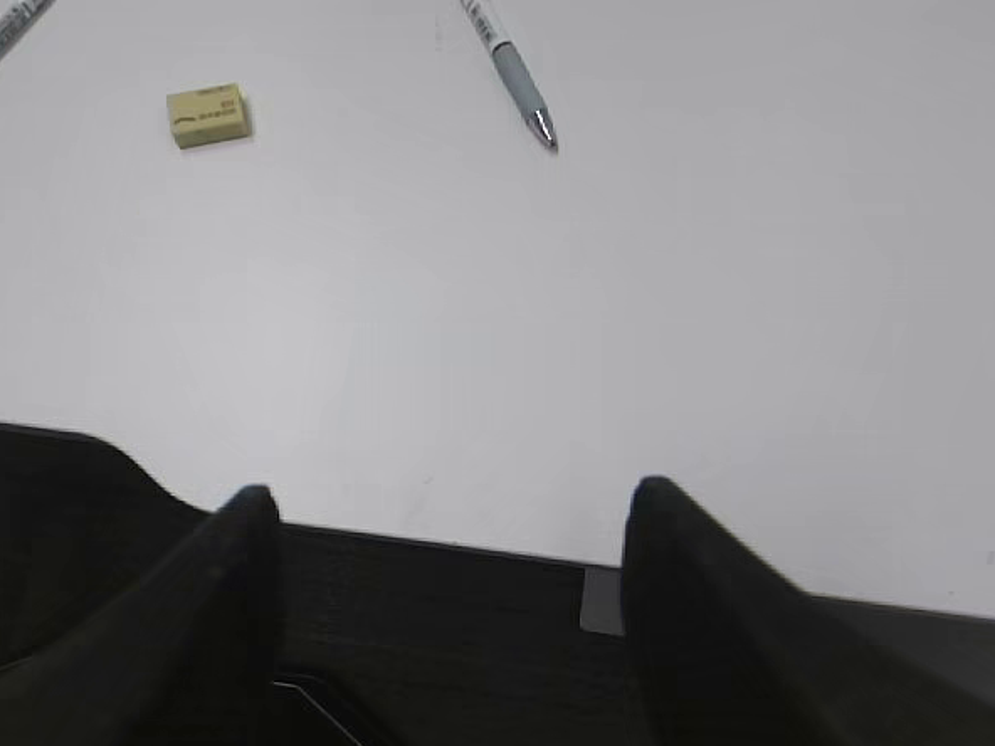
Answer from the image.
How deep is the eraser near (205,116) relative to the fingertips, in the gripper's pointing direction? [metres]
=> The eraser near (205,116) is 0.28 m ahead.
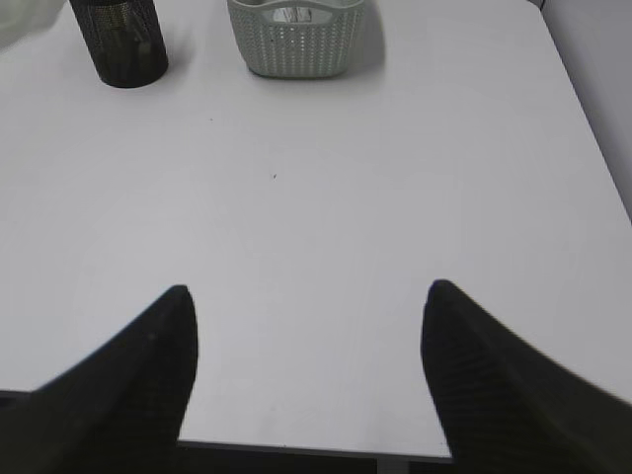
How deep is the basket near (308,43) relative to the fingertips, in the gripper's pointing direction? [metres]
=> The basket near (308,43) is 0.43 m ahead.
